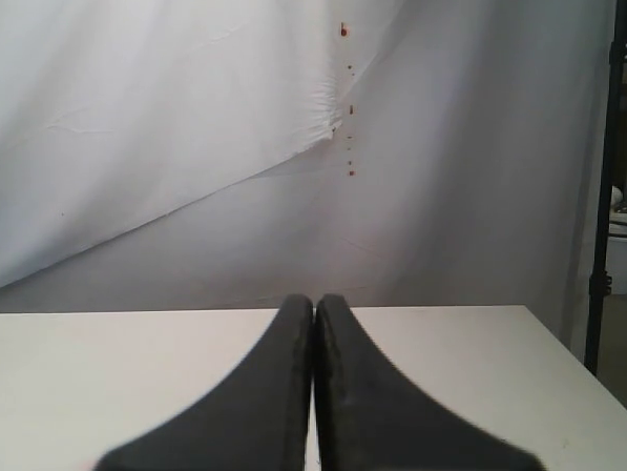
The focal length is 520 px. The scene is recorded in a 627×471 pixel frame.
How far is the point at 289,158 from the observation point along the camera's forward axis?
2.926 ft

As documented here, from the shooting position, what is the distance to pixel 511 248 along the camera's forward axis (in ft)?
3.196

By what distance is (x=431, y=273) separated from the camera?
0.988 metres

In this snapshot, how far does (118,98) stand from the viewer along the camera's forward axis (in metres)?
0.826

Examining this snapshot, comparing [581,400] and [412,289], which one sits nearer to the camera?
[581,400]

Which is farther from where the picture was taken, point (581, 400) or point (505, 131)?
point (505, 131)

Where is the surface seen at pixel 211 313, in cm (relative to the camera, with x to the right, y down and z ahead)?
(-14.0, 10.7, 71.5)

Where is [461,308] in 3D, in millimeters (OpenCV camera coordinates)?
(207, 102, 734)

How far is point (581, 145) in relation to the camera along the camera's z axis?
912 mm

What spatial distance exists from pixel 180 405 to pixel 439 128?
2.044 feet

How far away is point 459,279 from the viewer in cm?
99.2

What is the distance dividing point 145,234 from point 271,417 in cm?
92.6

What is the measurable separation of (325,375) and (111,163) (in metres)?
0.856

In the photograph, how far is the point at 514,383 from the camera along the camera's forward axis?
0.559 meters

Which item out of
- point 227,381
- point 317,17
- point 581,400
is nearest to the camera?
point 227,381

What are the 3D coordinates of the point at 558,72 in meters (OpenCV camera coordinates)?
(0.409, -0.274, 0.869)

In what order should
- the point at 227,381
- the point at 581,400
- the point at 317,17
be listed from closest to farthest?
1. the point at 227,381
2. the point at 581,400
3. the point at 317,17

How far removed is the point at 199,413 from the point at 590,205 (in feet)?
3.348

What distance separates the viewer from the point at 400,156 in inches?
35.77

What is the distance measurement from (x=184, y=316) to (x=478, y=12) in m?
0.657

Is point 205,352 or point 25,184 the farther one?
point 25,184

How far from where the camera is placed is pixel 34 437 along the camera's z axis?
0.470 meters

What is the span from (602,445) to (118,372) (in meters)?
0.479
